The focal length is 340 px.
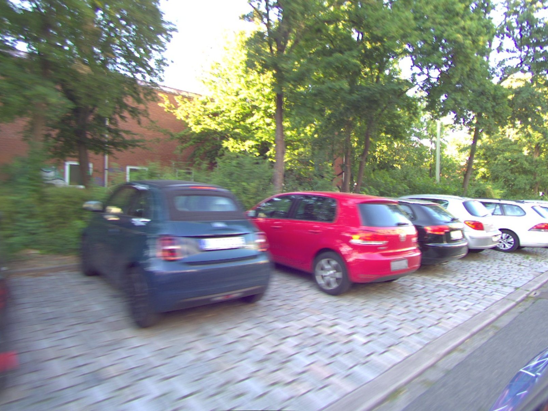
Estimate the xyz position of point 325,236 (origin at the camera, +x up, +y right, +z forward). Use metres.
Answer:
(-0.45, 0.77, 5.19)

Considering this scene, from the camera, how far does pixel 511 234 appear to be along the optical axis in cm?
1015

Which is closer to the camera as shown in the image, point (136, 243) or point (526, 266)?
point (136, 243)

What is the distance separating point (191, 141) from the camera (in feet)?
72.0

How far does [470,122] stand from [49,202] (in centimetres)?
1294

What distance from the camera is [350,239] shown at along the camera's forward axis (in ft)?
16.1

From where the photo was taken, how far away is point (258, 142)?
22.1m

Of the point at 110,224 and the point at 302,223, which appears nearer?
the point at 110,224

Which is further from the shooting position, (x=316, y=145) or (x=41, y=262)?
(x=316, y=145)

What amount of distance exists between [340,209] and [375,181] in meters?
10.2

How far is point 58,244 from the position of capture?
5.93 meters

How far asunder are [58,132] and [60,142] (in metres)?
0.37

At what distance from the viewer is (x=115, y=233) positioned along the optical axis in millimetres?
4111

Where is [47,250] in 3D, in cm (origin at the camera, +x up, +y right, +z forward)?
(-77, -398, 579)

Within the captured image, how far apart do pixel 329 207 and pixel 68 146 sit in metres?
12.5

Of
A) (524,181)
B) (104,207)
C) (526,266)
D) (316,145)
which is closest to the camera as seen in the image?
(104,207)

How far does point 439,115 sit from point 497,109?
6.74 ft

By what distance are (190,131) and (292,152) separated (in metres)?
6.68

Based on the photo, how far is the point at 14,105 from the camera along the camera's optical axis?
631cm

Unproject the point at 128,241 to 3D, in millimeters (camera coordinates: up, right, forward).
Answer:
(-388, -1620, 3722)

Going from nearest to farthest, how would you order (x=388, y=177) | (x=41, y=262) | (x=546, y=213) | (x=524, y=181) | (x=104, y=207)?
(x=104, y=207)
(x=41, y=262)
(x=546, y=213)
(x=388, y=177)
(x=524, y=181)

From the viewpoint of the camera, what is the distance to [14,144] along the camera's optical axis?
61.2ft

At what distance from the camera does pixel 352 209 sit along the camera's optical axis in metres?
5.06
